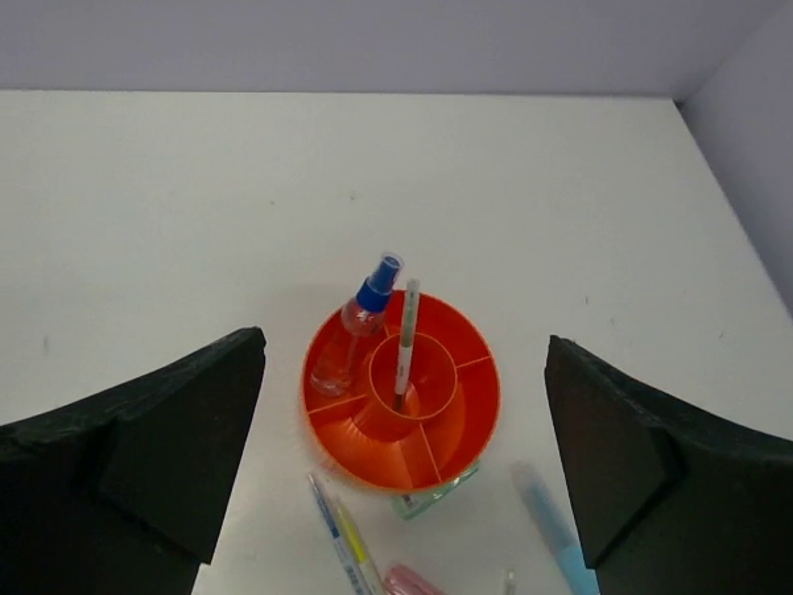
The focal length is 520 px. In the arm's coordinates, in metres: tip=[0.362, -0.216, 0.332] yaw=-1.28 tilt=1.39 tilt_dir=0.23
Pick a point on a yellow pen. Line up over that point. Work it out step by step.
Yellow pen: pixel (347, 525)
Where the gripper would land: (300, 487)
Offset right in the picture ~ 0.040 m
Offset up in the picture ~ -0.027 m
Picture right, in the arm's axes = (cos(yaw), sin(yaw)) = (cos(-1.28), sin(-1.28)) = (0.287, -0.958)
Picture up, in the arm's axes = (-sin(yaw), cos(yaw)) = (0.958, 0.287)
Move = offset right * picture right + offset up * picture up = 0.040 * (0.287, -0.958) + (-0.027) * (0.958, 0.287) = (-0.014, -0.046) m
Goal = tip + move = (0.362, -0.216) + (-0.014, -0.046) = (0.348, -0.262) m
Length of the move = sqrt((-0.014)**2 + (-0.046)**2) = 0.048 m
Lined up to begin with (within 0.02 m)? 0.048 >= 0.02, so no
